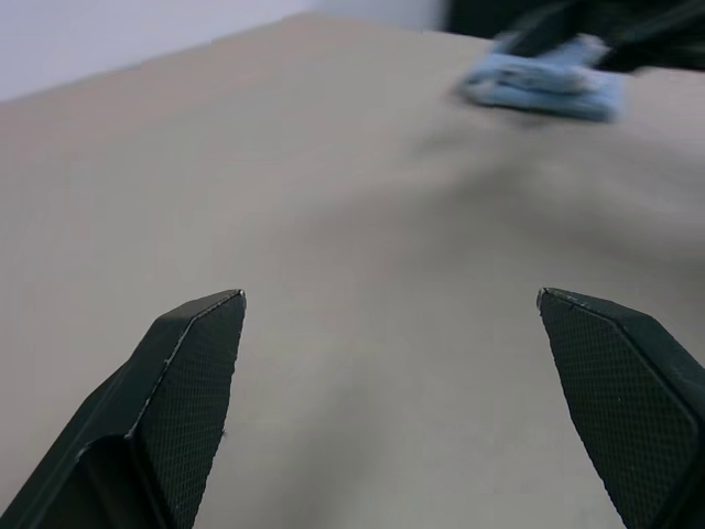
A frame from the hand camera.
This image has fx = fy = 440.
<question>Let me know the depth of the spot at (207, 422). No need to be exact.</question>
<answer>78 millimetres.</answer>
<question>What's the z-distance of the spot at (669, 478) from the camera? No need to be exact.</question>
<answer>60 millimetres.</answer>
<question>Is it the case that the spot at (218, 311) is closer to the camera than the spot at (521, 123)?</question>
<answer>Yep.</answer>
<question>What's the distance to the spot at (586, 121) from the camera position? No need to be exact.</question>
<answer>418 millimetres.</answer>
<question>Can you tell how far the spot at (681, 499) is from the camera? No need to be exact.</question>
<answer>60 millimetres.</answer>
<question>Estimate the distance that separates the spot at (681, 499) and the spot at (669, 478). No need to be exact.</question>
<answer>3 millimetres.</answer>
